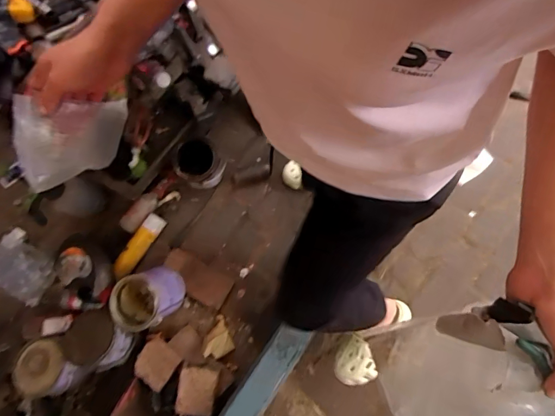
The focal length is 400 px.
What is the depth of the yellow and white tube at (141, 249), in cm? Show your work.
Edges: (159, 216), (116, 277)
Physical span ≈ 24.6 cm
Apparent span = sqrt((159 - 116)^2 + (277 - 216)^2) = 75 px
Depth = focal length * physical span / apparent span = 400 * 24.6 / 75 = 131.2 cm
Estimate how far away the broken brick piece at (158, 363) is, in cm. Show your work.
Edges: (169, 345), (142, 381)
Physical span ≈ 13.2 cm
Apparent span = sqrt((169 - 142)^2 + (381 - 345)^2) = 45 px
Depth = focal length * physical span / apparent span = 400 * 13.2 / 45 = 117.3 cm
